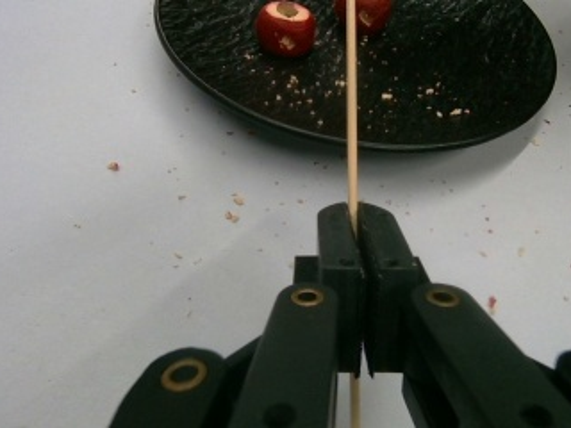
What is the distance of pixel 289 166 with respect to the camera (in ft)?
0.551

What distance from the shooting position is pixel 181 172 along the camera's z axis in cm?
16.3

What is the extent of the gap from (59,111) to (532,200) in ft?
0.706

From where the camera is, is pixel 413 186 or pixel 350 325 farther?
pixel 413 186

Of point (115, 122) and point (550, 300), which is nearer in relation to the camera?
point (550, 300)

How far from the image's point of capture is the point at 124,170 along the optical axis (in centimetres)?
16.2

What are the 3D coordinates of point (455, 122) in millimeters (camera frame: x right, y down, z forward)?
(74, -40, 164)

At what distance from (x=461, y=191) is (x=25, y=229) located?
0.173 meters

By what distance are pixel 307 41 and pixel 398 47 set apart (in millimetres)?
56

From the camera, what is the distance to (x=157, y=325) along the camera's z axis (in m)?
0.127

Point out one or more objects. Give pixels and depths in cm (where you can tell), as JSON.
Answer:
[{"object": "plate", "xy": [470, 81], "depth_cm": 19.1}, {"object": "thin wooden skewer", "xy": [350, 107]}]

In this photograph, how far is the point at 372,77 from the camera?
19.1cm

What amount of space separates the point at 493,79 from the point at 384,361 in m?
0.173

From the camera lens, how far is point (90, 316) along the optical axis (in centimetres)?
12.8

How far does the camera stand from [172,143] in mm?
172

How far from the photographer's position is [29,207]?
0.150 m

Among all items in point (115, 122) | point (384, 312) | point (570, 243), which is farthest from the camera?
point (115, 122)

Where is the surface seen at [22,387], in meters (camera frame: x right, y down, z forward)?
(-0.075, 0.050, 0.115)
